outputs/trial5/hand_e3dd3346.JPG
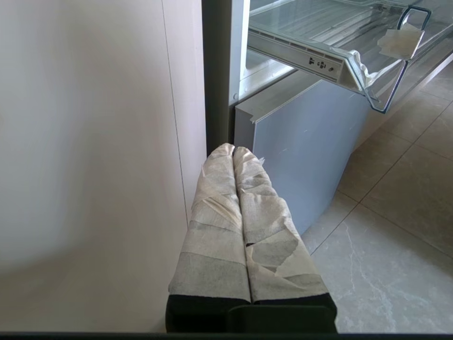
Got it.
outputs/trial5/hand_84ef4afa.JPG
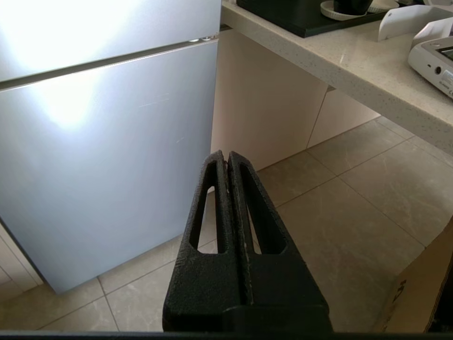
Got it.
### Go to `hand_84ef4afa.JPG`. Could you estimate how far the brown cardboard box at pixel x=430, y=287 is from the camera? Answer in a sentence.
The estimated depth of the brown cardboard box at pixel x=430, y=287 from the camera is 34.3 in.

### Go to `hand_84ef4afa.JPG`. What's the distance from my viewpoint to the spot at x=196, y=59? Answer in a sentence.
The range from the camera to the spot at x=196, y=59 is 29.9 in.

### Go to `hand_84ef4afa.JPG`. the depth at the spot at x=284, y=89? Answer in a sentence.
The distance between the lens and the spot at x=284, y=89 is 46.0 in.

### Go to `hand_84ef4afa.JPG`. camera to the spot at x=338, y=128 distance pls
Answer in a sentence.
The camera's distance to the spot at x=338, y=128 comes out to 63.8 in.

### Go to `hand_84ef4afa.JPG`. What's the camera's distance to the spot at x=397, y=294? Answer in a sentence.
The camera's distance to the spot at x=397, y=294 comes out to 43.2 in.

